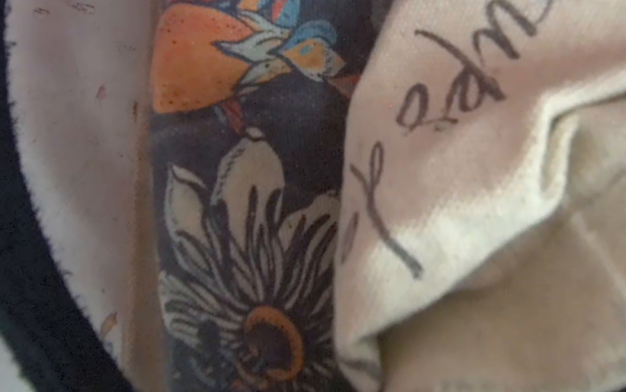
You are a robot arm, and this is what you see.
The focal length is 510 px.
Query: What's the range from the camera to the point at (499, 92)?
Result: 0.077m.
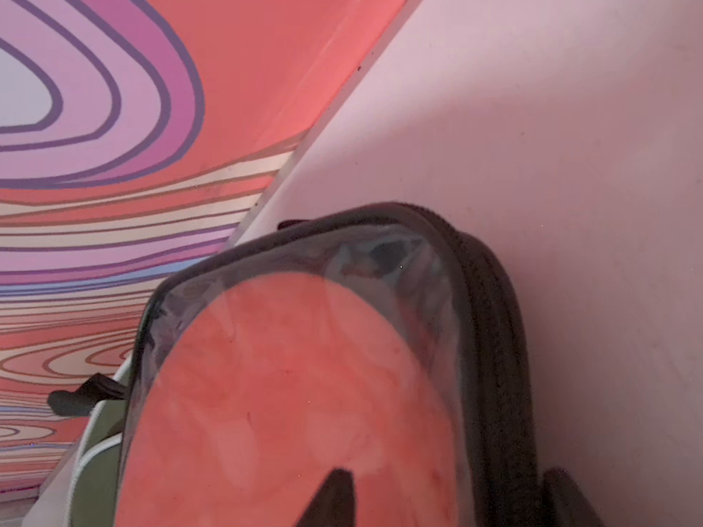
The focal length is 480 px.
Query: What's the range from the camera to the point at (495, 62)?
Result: 0.143m.
